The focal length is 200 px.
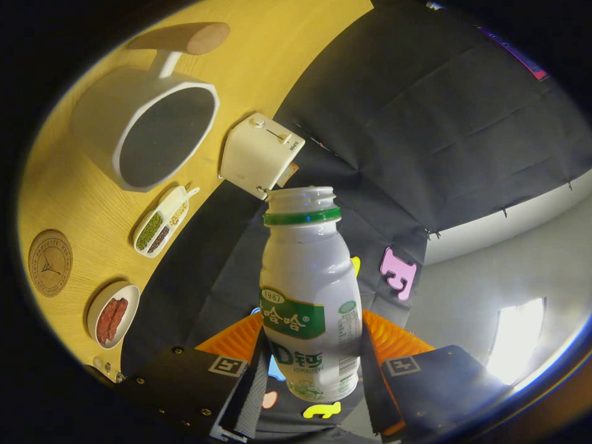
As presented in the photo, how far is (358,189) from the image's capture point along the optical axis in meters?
1.270

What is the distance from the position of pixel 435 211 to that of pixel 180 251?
1.597 meters

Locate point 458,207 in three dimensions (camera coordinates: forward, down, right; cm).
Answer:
(114.9, -13.3, 117.3)

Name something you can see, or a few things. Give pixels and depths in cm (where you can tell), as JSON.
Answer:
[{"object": "round brown coaster", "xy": [50, 263]}, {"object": "wooden handle", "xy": [182, 37]}, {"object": "yellow wooden table", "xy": [263, 53]}, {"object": "white juice bottle", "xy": [308, 277], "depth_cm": 8.5}, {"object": "large white cup", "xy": [95, 121]}, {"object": "small white box-shaped appliance", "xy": [260, 153], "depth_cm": 47.0}]

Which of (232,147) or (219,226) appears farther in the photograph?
(219,226)

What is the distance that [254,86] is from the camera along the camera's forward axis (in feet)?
1.059

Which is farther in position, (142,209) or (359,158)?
(359,158)

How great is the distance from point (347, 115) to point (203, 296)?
3.737ft

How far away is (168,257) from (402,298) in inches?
54.99

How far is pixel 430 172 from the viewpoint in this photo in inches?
39.75

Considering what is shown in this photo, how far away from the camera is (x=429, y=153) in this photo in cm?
89.7

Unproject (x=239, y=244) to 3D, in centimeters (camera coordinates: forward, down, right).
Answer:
(79.9, 10.3, -22.7)

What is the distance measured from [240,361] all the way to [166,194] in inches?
13.48

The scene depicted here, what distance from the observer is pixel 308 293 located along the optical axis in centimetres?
8.4

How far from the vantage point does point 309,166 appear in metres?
1.126

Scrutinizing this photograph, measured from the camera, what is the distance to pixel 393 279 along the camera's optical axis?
119.8 cm

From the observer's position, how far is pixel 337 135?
1034 millimetres

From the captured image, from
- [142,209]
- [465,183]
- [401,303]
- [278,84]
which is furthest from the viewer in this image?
[401,303]
